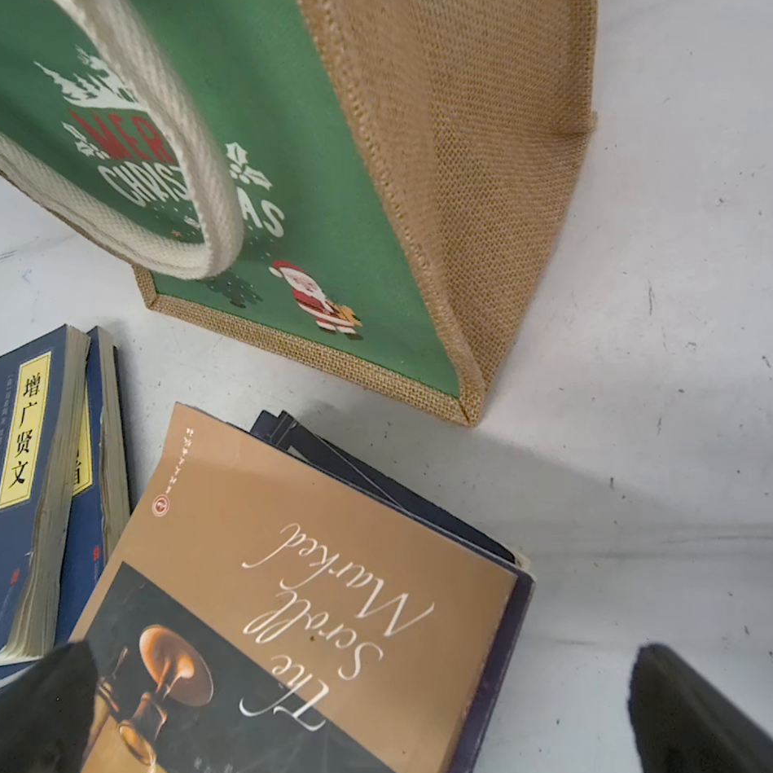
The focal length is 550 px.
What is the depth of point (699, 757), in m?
0.078
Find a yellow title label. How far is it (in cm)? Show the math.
Position in the image: (32, 390)
Endpoints: (13, 505), (37, 358)
Size in pixels = √((37 - 13)² + (505 - 358)²) = 149 px
Physical size ≈ 9.0 cm
Distance from the camera = focal length · physical size / size in pixels = 550 · 9.0 / 149 = 33.2 cm
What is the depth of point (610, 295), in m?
0.272
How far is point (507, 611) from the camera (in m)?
0.167
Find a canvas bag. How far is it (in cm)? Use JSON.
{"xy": [276, 74], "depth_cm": 14.5}
